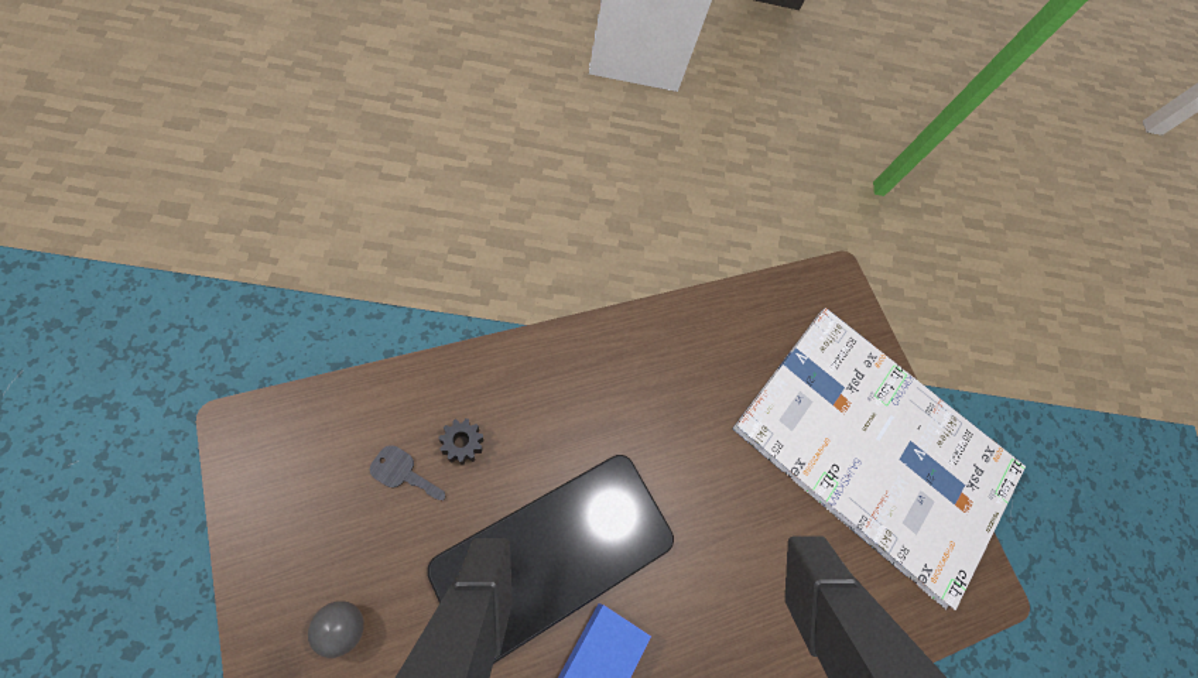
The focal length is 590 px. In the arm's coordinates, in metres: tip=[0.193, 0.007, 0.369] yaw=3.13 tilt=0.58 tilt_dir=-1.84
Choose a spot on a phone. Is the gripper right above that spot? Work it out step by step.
Phone: pixel (568, 547)
Spot straight below the gripper: (549, 567)
Gap right in the image ≈ 0.013 m
Gap up in the image ≈ 0.012 m
Image right, in the arm's axes = (cos(yaw), sin(yaw)) = (cos(3.13), sin(3.13)) = (-1.000, 0.012)
Image up, in the arm's axes = (-sin(yaw), cos(yaw)) = (-0.012, -1.000)
Move = gap right × image right + gap up × image up = 0.013 × (-1.000, 0.012) + 0.012 × (-0.012, -1.000) = (-0.013, -0.012) m
Goal = tip + move = (0.193, 0.007) + (-0.013, -0.012) = (0.180, -0.005) m
Length of the move = √((-0.013)² + (-0.012)²) = 0.018 m
Lined up (within 0.02 m)? 0.018 < 0.02, so yes
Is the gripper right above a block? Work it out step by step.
Block: pixel (606, 647)
Spot straight below the gripper: (549, 567)
Gap right in the image ≈ 0.037 m
Gap up in the image ≈ -0.049 m
Image right, in the arm's axes = (cos(yaw), sin(yaw)) = (cos(3.13), sin(3.13)) = (-1.000, 0.012)
Image up, in the arm's axes = (-sin(yaw), cos(yaw)) = (-0.012, -1.000)
Move = gap right × image right + gap up × image up = 0.037 × (-1.000, 0.012) + (-0.049) × (-0.012, -1.000) = (-0.036, 0.049) m
Goal = tip + move = (0.193, 0.007) + (-0.036, 0.049) = (0.157, 0.056) m
Length of the move = √((-0.036)² + 0.049²) = 0.061 m
Lined up (within 0.02 m)? 0.061 ≥ 0.02, so no
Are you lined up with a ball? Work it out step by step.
Ball: pixel (335, 629)
Spot straight below the gripper: (549, 567)
Gap right in the image ≈ -0.127 m
Gap up in the image ≈ -0.032 m
Image right, in the arm's axes = (cos(yaw), sin(yaw)) = (cos(3.13), sin(3.13)) = (-1.000, 0.012)
Image up, in the arm's axes = (-sin(yaw), cos(yaw)) = (-0.012, -1.000)
Move = gap right × image right + gap up × image up = -0.127 × (-1.000, 0.012) + (-0.032) × (-0.012, -1.000) = (0.127, 0.030) m
Goal = tip + move = (0.193, 0.007) + (0.127, 0.030) = (0.320, 0.037) m
Length of the move = √(0.127² + 0.030²) = 0.130 m
Lined up (within 0.02 m)? 0.130 ≥ 0.02, so no
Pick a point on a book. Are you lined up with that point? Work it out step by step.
Book: pixel (883, 456)
Spot straight below the gripper: (549, 567)
Gap right in the image ≈ 0.260 m
Gap up in the image ≈ 0.077 m
Image right, in the arm's axes = (cos(yaw), sin(yaw)) = (cos(3.13), sin(3.13)) = (-1.000, 0.012)
Image up, in the arm's axes = (-sin(yaw), cos(yaw)) = (-0.012, -1.000)
Move = gap right × image right + gap up × image up = 0.260 × (-1.000, 0.012) + 0.077 × (-0.012, -1.000) = (-0.261, -0.074) m
Goal = tip + move = (0.193, 0.007) + (-0.261, -0.074) = (-0.068, -0.067) m
Length of the move = √((-0.261)² + (-0.074)²) = 0.271 m
Lined up (within 0.02 m)? 0.271 ≥ 0.02, so no
